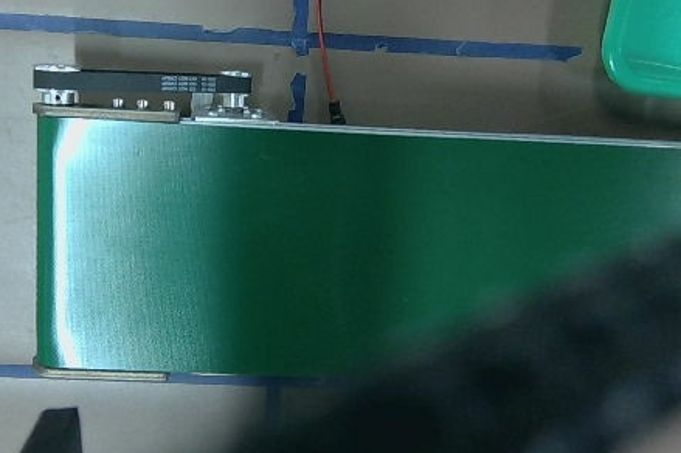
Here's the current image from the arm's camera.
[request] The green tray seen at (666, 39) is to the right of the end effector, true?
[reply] yes
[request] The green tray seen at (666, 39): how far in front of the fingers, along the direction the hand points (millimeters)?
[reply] 323
